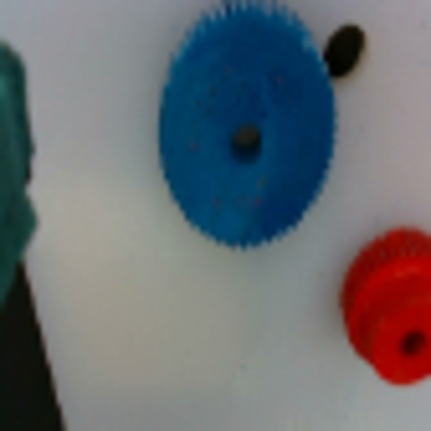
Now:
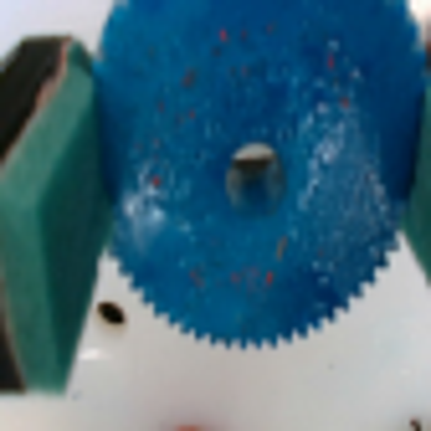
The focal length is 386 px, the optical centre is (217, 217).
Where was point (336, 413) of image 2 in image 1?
out of view
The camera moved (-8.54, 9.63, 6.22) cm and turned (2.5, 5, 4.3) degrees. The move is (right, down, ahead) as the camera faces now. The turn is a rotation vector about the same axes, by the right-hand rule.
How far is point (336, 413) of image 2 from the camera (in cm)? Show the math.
Same point in image 1: out of view, so can't triangulate
Depth by eye ≈ 33.3 cm
